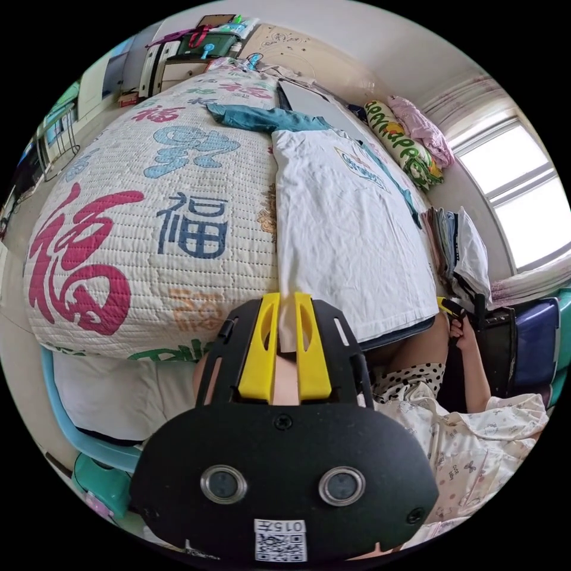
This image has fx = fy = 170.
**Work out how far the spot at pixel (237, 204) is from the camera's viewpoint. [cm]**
approx. 46.2 centimetres

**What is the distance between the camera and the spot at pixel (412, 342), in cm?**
approx. 109.0 centimetres

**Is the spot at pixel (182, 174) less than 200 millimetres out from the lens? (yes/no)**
no

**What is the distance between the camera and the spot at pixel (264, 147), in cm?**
approx. 60.7 centimetres

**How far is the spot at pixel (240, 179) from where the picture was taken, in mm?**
approx. 506 millimetres

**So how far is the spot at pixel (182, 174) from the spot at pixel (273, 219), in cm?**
approx. 35.2 centimetres

